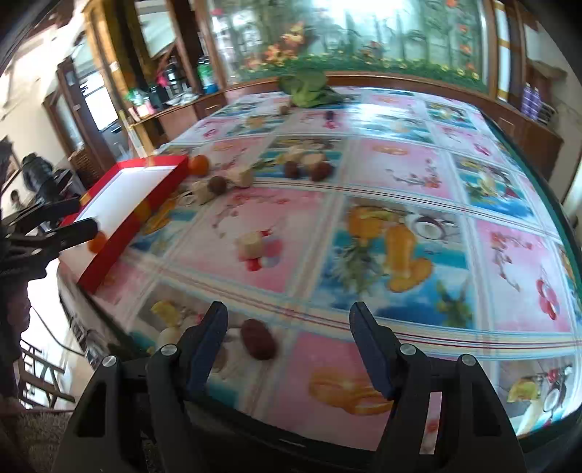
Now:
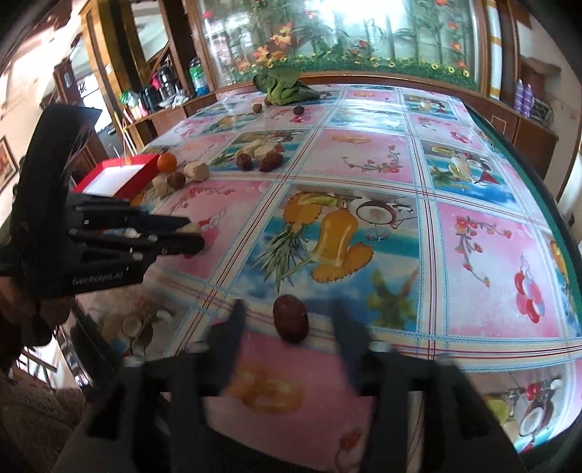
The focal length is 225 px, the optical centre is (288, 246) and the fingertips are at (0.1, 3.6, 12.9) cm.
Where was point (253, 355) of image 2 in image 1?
[350, 365]
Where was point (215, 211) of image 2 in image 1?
[272, 221]
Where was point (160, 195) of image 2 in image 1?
[200, 201]
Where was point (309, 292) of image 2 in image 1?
[387, 301]
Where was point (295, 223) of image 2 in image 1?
[361, 238]
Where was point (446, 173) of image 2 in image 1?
[477, 188]
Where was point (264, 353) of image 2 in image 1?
[360, 362]
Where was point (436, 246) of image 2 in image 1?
[478, 259]
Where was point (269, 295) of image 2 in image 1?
[352, 306]
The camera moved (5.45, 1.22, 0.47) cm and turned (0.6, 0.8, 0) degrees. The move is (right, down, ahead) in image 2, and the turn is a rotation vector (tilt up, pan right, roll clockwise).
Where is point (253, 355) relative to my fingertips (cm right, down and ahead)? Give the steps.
In image 1: (350, 365)
Lens distortion: too large to triangulate
Depth by eye: about 11.4 cm
Right of the camera: about -2.0 cm
Down from the camera: about 6.1 cm
Offset = (right, down, depth) - fingertips = (-2.0, 6.1, 11.4) - (0.1, 3.6, 12.9) = (-2.1, 2.5, -1.5) cm
Between the fingers? no
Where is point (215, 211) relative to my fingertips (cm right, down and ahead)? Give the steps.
In image 1: (272, 221)
Lens distortion: too large to triangulate
Depth by eye: about 21.2 cm
Right of the camera: about -7.2 cm
Down from the camera: about -3.4 cm
Offset = (right, down, depth) - fingertips = (-7.2, -3.4, 21.2) - (0.1, 3.6, 12.9) = (-7.3, -7.0, 8.3) cm
Between the fingers? no
